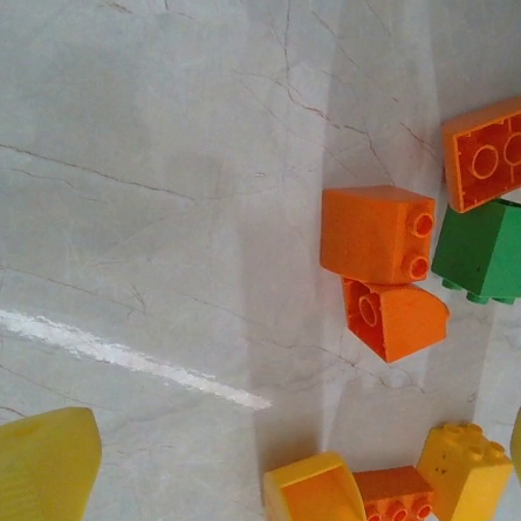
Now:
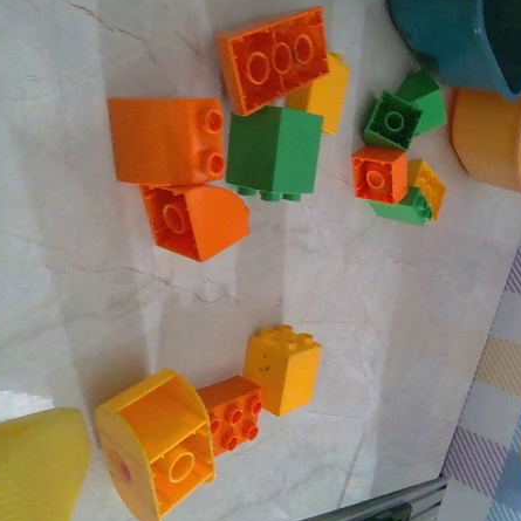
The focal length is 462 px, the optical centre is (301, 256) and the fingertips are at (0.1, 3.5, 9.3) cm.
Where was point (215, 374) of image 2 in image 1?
[386, 460]
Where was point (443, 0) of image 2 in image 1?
out of view
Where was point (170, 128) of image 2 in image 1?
[377, 227]
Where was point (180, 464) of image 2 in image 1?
out of view
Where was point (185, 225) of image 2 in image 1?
[377, 321]
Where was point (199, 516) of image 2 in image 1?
out of view
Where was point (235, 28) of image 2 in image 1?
[467, 118]
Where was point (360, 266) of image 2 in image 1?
out of view
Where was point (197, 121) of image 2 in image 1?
[405, 223]
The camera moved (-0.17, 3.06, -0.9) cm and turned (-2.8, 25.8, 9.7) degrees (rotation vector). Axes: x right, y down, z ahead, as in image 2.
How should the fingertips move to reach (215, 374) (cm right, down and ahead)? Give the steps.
Same point in image 1: (386, 460)
Lens distortion: small
With the camera's turn undone = (386, 460) rotated by (2.8, -25.8, -9.7) degrees = (207, 435)
Parallax in y = 435 - 374 = 61 px
Pixels from centre = 435 - 256 = 179 px
Depth = (focal length * move down - pixels from centre * move ahead) / parallax = (462 * 3.06 - 179 * (-0.9)) / 61 = (1413.72 - (-161.1)) / 61 = 1574.82 / 61 = 25.8 cm
Right of the camera = (x - centre x) * depth / focal length = (215 - 301) * 25.8 / 462 = -4.8 cm
Down from the camera = (y - centre y) * depth / focal length = (374 - 256) * 25.8 / 462 = 6.6 cm
Offset = (right, down, depth) - fingertips = (-4.8, 6.6, 25.8) - (0.1, 3.5, 9.3) = (-4.9, 3.1, 16.5) cm
If I closed now, would that point be between the fingertips? no
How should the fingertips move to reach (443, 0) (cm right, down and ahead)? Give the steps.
Same point in image 1: out of view, so can't triangulate
Depth by eye ≈ 26.5 cm
Right of the camera ≈ 8.3 cm
Down from the camera ≈ -14.9 cm
Offset = (right, down, depth) - fingertips = (8.3, -14.9, 26.5) - (0.1, 3.5, 9.3) = (8.2, -18.4, 17.2) cm
If I closed now, would that point be between the fingertips? no
